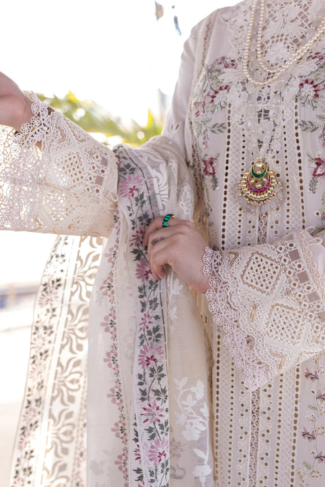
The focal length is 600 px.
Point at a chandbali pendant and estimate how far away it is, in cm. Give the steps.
Pixel: (260, 189)
Endpoints: (258, 159), (262, 213)
Span in the image = √((262 − 258)² + (213 − 159)²) = 54 px
True span ≈ 6.6 cm
Depth = focal length × true span ÷ span in the image = 600 × 6.6 ÷ 54 = 73.3 cm
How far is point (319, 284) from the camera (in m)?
0.649
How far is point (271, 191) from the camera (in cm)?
71.9
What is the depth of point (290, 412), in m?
0.706
